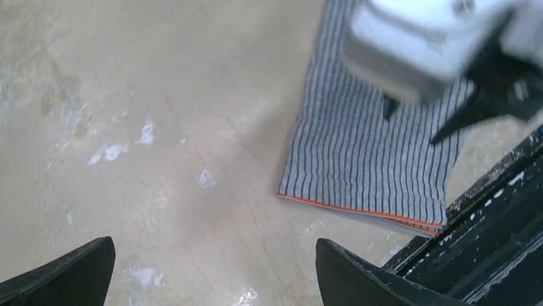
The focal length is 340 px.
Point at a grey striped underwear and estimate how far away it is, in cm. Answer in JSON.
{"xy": [367, 170], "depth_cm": 33.0}
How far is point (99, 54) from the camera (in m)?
0.312
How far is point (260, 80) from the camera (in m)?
0.319
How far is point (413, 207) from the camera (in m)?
0.330
